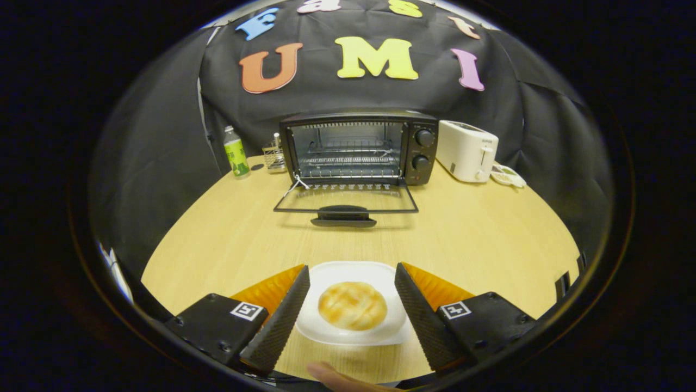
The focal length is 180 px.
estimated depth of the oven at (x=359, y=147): 21 in
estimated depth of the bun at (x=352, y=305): 6 in
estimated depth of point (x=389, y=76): 21 in
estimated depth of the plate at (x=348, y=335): 6 in
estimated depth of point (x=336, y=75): 21 in
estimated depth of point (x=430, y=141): 12 in
